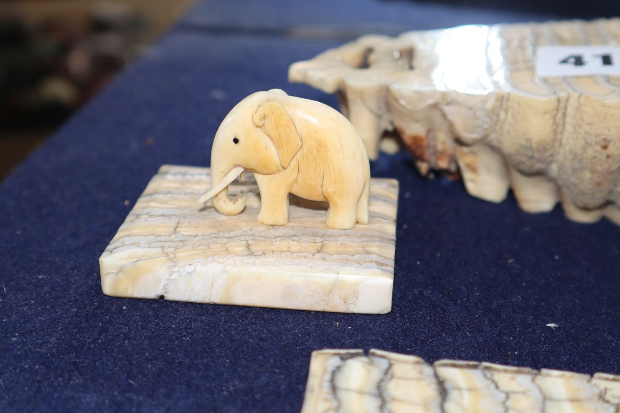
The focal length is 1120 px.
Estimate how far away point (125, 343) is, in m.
0.33
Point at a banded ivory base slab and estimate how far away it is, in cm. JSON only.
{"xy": [250, 252], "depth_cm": 34.1}
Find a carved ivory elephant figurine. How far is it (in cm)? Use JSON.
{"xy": [291, 158], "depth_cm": 34.7}
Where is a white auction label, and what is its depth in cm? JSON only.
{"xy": [606, 60], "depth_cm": 38.8}
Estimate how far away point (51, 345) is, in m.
0.33
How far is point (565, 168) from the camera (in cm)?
37.0
